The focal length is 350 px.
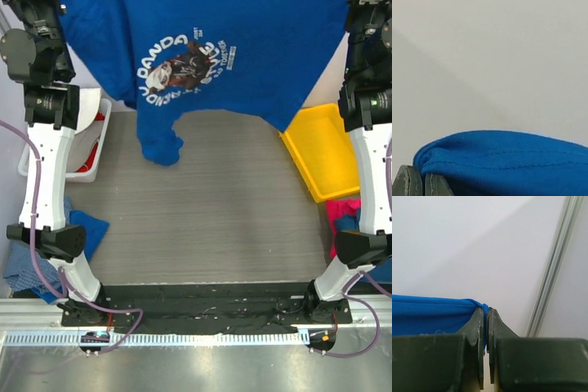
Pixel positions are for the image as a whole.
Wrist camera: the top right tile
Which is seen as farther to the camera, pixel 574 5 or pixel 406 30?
pixel 406 30

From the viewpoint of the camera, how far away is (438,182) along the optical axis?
0.121 m

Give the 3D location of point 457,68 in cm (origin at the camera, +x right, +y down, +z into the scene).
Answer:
(-4.5, -4.0, 48.9)

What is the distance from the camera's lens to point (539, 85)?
18.62 inches

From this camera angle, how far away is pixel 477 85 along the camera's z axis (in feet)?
1.592

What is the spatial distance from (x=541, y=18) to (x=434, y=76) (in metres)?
0.159

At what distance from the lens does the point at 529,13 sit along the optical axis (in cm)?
47.1

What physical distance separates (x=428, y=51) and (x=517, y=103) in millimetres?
143

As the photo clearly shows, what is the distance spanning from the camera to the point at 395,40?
0.502 metres

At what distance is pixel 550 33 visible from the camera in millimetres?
468

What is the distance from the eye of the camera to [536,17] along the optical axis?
1.541 feet

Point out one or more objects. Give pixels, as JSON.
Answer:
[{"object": "blue cloth", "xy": [573, 186]}]

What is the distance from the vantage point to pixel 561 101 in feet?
1.539

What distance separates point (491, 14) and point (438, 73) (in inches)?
4.16

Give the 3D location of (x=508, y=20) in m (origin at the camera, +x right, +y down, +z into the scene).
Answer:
(0.022, -0.099, 0.476)
